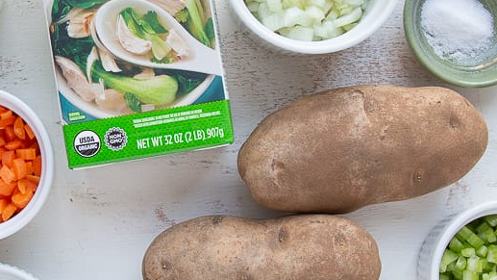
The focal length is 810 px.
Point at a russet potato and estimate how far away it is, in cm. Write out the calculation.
Location: (360, 148)
Edges: (238, 168), (485, 127)
Span in the image = √((485 - 238)² + (168 - 127)²) = 250 px
Actual span ≈ 14.2 cm
Depth = focal length · actual span / span in the image = 810 · 14.2 / 250 = 46.0 cm
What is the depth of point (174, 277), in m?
0.469
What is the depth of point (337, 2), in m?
0.468
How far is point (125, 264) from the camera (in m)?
0.525
